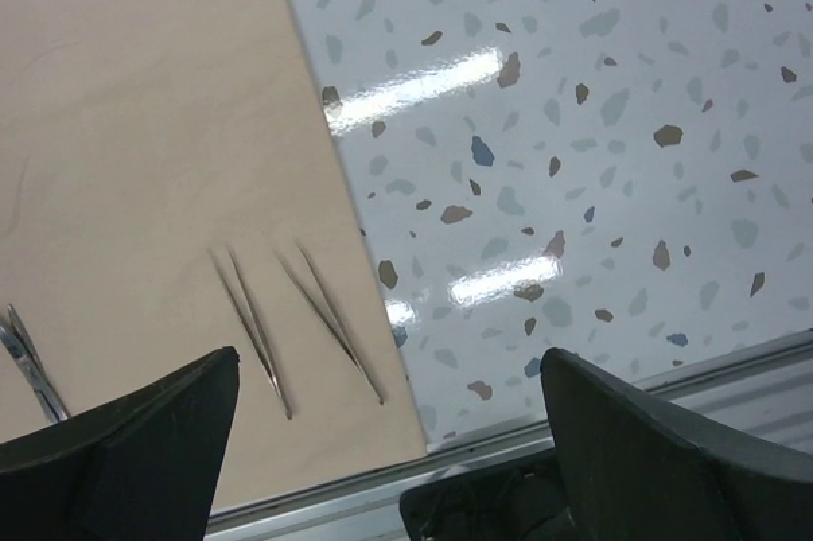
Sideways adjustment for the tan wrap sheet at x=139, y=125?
Close to 16.6 centimeters to the left.

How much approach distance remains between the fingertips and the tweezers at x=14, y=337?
Approximately 13.6 centimeters.

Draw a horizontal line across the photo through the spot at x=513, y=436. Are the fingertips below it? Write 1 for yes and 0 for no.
0.

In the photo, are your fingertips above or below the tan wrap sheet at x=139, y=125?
The fingertips appear below the tan wrap sheet at x=139, y=125 in the photo.

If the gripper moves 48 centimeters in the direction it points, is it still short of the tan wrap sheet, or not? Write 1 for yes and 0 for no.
0

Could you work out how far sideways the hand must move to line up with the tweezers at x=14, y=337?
Best guess: 27.1 centimeters to the left.

